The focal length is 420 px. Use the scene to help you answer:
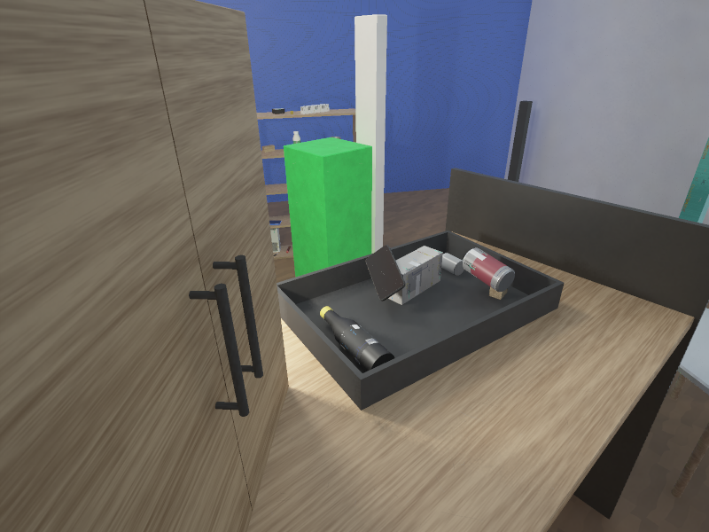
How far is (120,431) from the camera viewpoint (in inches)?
11.45

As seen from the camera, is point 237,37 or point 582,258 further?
point 582,258

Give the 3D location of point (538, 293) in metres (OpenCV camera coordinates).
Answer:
(0.432, 0.064, 0.978)

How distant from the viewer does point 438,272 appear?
1.153 meters

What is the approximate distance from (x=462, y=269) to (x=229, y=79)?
881 millimetres

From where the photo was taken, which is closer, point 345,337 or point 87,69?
point 87,69

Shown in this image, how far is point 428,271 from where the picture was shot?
43.83 inches

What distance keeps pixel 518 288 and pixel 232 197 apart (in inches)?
34.48

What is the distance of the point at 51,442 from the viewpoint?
23.0 cm

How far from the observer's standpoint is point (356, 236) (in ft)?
7.873

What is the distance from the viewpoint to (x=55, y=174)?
228mm

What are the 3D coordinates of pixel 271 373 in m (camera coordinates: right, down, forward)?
(-0.137, 0.179, 0.690)

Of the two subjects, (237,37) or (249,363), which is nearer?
(237,37)

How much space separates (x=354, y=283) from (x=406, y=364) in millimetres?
415

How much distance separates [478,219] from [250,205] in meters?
0.999

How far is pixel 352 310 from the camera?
1.052m

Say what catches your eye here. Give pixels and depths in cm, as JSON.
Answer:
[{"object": "can", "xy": [488, 269], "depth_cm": 103.4}, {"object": "bottle", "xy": [356, 340], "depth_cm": 85.6}, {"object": "cylinder", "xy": [452, 264], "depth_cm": 118.7}, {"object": "box", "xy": [418, 272], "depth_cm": 107.9}]

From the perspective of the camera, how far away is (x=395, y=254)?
3.979 feet
